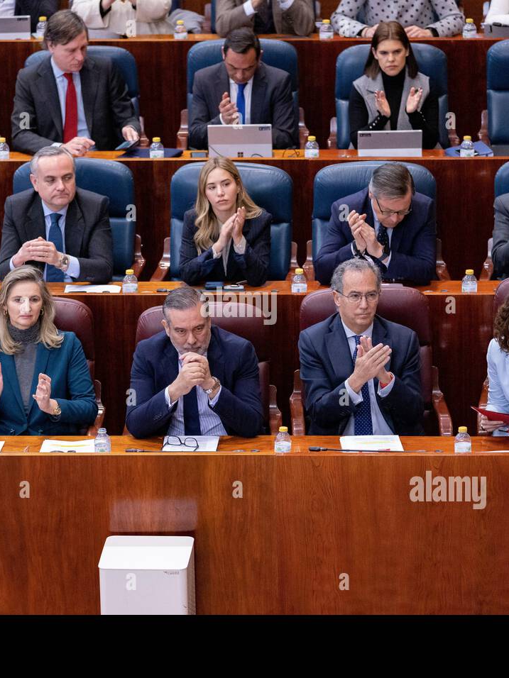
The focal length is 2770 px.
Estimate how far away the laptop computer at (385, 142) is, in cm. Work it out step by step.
Edges: (357, 145), (422, 144)
Physical size ≈ 22.2 cm
Apparent size = √((422 - 357)² + (145 - 144)²) = 65 px
Depth = focal length · physical size / apparent size = 2770 · 22.2 / 65 = 946.1 cm
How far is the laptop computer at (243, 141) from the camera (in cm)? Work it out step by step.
Edges: (207, 142), (272, 141)
Physical size ≈ 22.4 cm
Apparent size = √((272 - 207)² + (142 - 141)²) = 65 px
Depth = focal length · physical size / apparent size = 2770 · 22.4 / 65 = 954.6 cm
